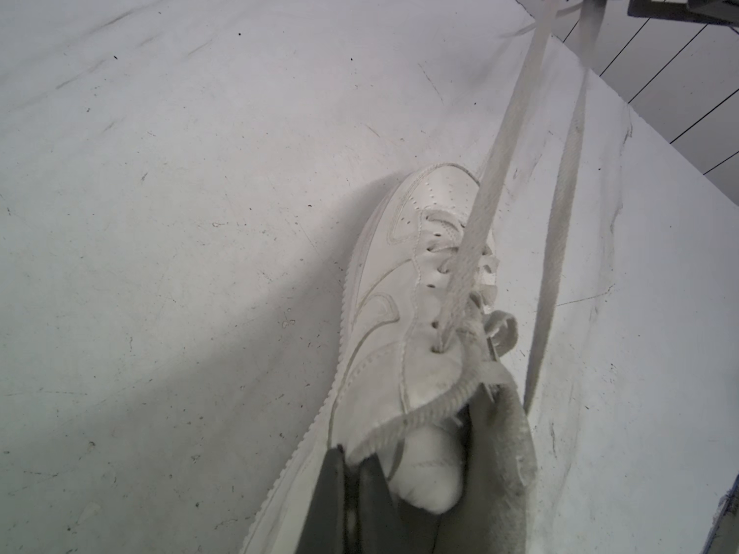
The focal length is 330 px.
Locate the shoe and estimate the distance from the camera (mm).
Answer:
(394,298), 129 mm

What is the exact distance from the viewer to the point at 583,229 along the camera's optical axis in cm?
33.1

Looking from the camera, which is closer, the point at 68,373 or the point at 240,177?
the point at 68,373

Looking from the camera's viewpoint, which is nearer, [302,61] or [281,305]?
[281,305]

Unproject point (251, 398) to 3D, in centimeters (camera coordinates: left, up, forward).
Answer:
(6.6, -6.3, 17.9)

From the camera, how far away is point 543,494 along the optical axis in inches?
8.36

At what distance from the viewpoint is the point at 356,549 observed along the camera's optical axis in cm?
6.9

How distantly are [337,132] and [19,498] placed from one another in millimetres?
284

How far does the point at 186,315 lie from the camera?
0.185 meters

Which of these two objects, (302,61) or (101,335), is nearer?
(101,335)

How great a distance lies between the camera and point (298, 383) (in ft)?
0.625

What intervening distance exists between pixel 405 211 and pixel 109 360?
0.175m

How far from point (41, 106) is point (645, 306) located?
493 millimetres

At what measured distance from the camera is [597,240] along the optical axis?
1.085ft

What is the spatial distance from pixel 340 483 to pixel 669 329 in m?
0.353

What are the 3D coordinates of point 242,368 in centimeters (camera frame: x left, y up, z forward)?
(7.3, -4.9, 18.4)

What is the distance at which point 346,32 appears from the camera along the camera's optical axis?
34.6 centimetres

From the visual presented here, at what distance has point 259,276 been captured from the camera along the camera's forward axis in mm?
208
